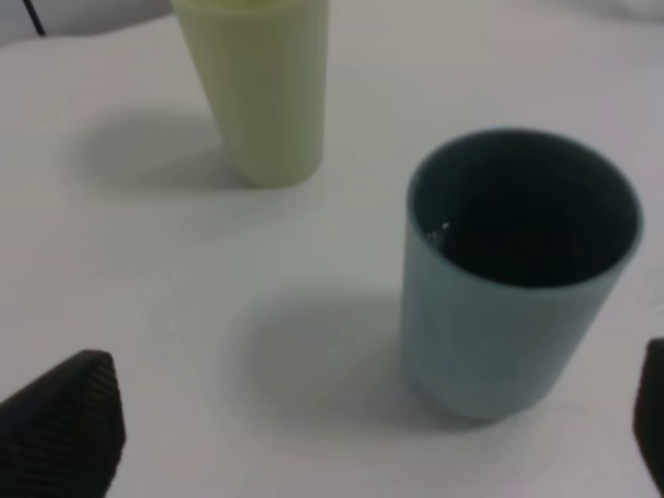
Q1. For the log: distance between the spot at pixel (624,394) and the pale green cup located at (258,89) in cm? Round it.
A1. 23

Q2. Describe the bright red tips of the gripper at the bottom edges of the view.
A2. The gripper tips are black, not red.

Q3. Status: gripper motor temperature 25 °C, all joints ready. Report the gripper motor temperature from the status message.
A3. 25 °C

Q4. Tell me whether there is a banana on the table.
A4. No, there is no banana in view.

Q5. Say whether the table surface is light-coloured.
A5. Yes, it's light-coloured.

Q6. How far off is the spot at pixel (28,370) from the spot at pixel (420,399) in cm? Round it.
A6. 19

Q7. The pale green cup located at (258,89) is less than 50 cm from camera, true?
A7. Yes.

